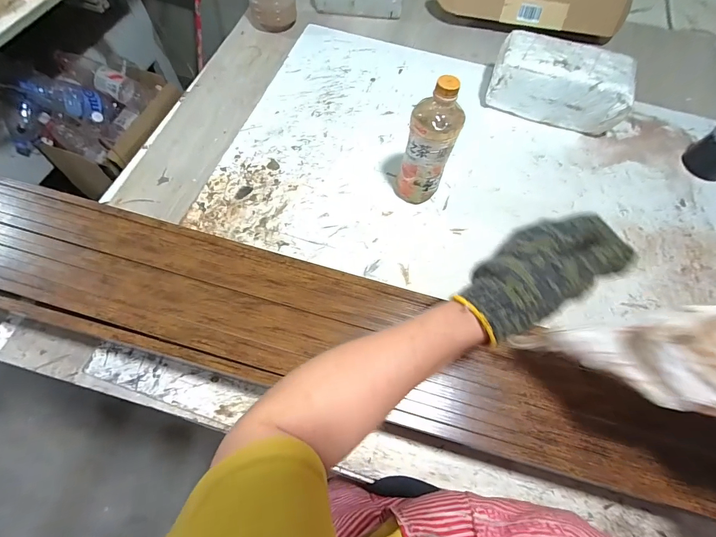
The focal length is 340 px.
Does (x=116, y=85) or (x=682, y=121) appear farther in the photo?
(x=116, y=85)

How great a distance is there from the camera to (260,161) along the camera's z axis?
2.015 feet

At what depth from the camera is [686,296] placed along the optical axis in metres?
0.53

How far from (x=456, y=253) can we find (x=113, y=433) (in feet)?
4.56

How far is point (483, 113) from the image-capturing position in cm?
69.9

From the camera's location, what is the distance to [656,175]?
0.65m

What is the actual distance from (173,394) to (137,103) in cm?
125.8

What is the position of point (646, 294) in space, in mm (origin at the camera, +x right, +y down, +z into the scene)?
(448, 40, 525)

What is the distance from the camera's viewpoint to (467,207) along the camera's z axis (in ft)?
1.93

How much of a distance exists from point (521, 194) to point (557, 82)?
0.22m

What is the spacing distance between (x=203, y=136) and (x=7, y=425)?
1453 mm

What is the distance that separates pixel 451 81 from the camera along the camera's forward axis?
16.63 inches

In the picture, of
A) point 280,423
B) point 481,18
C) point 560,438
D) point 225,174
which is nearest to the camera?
point 280,423

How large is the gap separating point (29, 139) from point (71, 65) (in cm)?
29.6

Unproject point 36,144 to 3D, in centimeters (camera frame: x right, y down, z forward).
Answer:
(-112.0, -43.0, 117.4)

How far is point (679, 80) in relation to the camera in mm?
854

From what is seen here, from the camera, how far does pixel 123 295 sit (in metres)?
0.40

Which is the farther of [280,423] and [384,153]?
[384,153]

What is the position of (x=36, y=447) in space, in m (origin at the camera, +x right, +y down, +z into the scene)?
(-1.176, 0.654, 1.233)

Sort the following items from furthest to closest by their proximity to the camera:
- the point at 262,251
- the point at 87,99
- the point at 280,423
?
the point at 87,99
the point at 262,251
the point at 280,423

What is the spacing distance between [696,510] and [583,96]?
2.065 ft

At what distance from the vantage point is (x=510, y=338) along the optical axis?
34.9 centimetres
